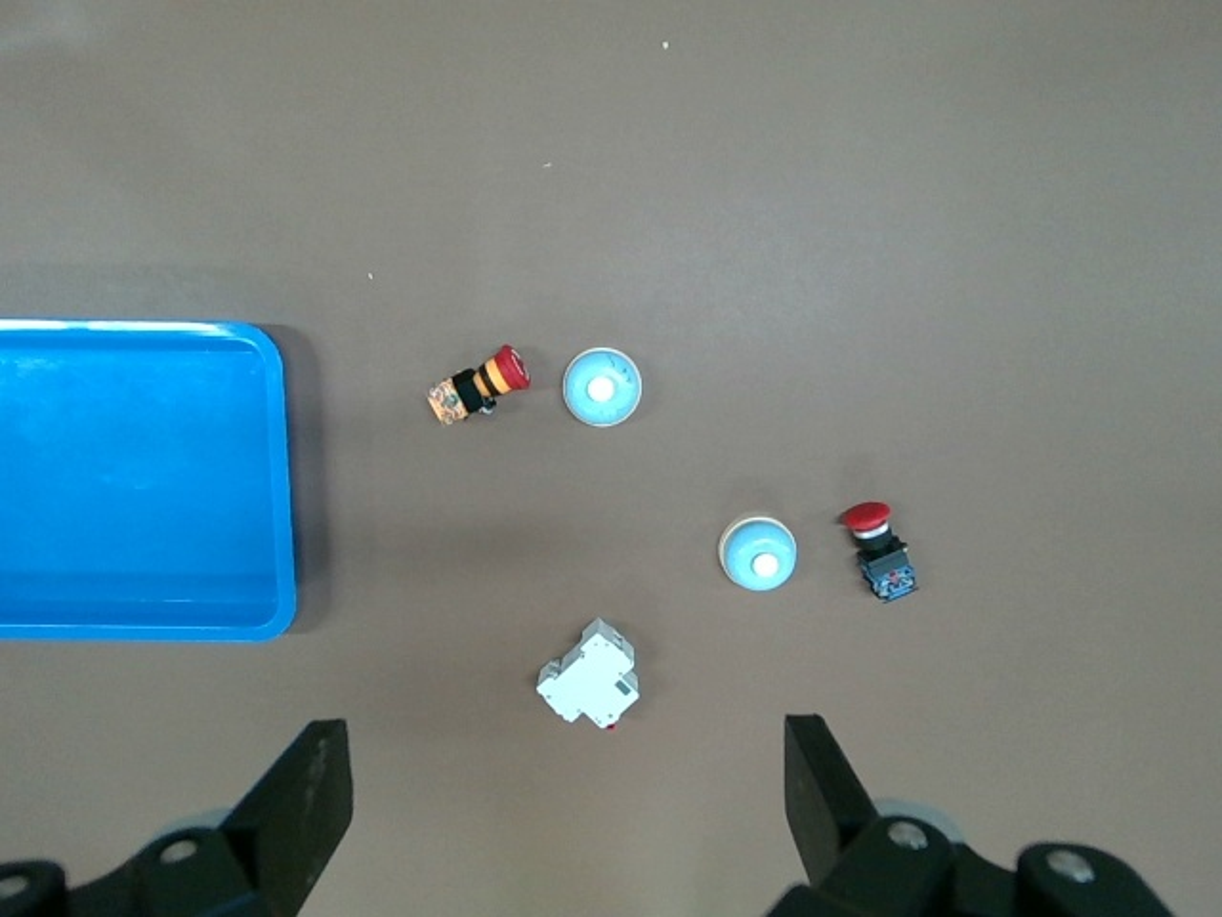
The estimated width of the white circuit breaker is 84 mm.
